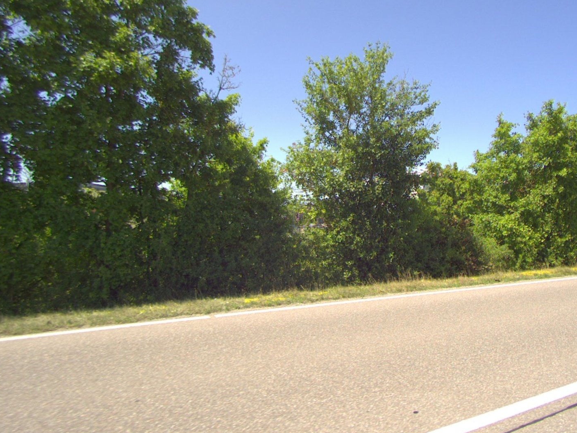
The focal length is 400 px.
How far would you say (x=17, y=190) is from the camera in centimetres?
717

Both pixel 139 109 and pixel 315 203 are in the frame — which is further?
pixel 315 203

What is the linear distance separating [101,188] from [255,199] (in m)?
3.93

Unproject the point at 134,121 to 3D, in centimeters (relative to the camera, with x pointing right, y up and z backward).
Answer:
(-288, 172, -773)

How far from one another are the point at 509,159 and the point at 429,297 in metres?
9.64

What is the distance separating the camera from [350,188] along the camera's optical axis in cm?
1015

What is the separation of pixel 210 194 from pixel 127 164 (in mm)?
1755

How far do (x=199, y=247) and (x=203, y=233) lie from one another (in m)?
0.30

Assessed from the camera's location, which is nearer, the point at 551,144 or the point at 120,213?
the point at 120,213

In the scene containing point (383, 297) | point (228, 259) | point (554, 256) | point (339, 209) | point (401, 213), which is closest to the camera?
point (383, 297)

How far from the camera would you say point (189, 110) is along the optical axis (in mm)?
8756

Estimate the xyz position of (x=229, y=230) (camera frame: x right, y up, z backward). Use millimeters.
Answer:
(-1270, -286, -8780)

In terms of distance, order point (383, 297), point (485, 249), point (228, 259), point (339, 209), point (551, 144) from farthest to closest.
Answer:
point (551, 144)
point (485, 249)
point (339, 209)
point (228, 259)
point (383, 297)

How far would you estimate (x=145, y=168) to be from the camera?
847 cm

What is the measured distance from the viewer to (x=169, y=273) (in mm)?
8216

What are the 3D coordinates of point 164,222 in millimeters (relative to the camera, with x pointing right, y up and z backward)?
(-2438, -106, -8099)

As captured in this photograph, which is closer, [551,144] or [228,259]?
[228,259]

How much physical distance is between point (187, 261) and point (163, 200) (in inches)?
51.8

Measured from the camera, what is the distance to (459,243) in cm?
1246

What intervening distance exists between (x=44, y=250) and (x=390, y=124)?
26.4 ft

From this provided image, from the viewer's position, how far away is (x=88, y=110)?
273 inches

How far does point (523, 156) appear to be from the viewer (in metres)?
14.8

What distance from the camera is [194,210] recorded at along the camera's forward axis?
841cm
